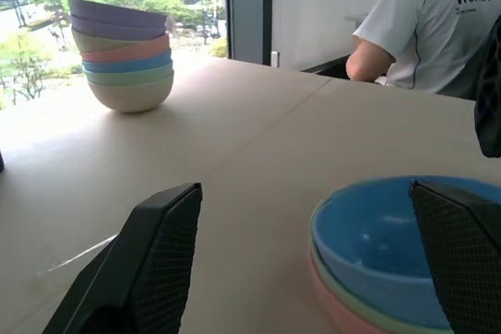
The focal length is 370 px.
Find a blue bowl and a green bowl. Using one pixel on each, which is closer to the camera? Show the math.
Blue bowl: pixel (161, 59), depth ≈ 54.4 cm
Green bowl: pixel (388, 324), depth ≈ 18.1 cm
Compare the depths: 18.1 < 54.4
Closer: green bowl
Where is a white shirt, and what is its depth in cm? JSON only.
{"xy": [434, 17], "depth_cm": 88.7}
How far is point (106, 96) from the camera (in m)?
0.54
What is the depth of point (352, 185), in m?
0.26
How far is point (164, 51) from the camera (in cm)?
54.5
